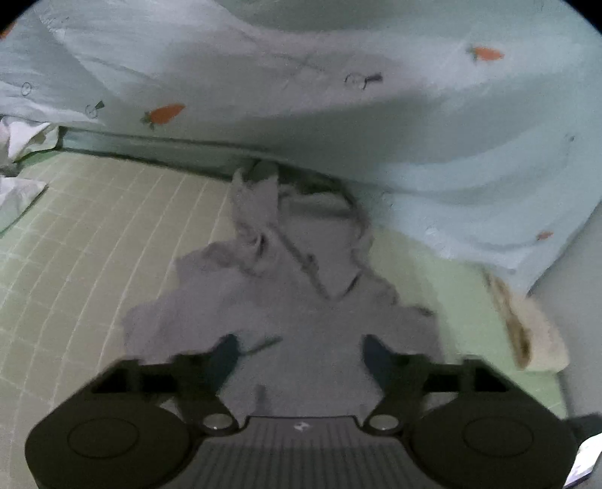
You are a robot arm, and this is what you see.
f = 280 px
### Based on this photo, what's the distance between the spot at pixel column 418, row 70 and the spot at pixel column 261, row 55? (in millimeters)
215 millimeters.

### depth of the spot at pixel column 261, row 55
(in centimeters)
28.3 centimeters.

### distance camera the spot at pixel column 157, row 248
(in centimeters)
30.0 centimeters.

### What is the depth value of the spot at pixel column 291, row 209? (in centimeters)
41.5 centimeters.

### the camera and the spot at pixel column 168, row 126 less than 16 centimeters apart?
No.

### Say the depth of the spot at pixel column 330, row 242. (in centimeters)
39.6 centimeters.

